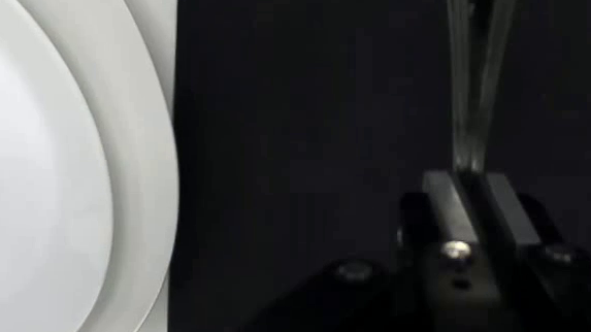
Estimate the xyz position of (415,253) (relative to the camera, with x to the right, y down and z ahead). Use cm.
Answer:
(2.3, 1.6, 14.1)

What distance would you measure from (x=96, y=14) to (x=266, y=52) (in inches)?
2.19

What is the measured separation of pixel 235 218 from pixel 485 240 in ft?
0.51

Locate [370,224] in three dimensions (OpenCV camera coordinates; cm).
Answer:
(2.7, 2.1, 27.3)

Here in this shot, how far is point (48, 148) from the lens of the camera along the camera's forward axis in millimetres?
273

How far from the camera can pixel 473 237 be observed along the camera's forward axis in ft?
0.45

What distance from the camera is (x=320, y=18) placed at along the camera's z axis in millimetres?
246

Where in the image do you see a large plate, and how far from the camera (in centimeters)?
(144, 177), 26.0 centimeters

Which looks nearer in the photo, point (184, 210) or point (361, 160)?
point (361, 160)

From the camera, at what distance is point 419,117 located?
0.25 m

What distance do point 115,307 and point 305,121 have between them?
0.10 m

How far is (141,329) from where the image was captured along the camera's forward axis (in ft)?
1.04

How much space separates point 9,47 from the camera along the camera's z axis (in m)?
0.25

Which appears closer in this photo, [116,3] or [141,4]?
[116,3]

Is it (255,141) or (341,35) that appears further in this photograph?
(255,141)

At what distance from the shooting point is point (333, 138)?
0.26 m

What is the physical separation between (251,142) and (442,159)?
0.07 m

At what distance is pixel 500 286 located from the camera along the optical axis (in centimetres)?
12.1
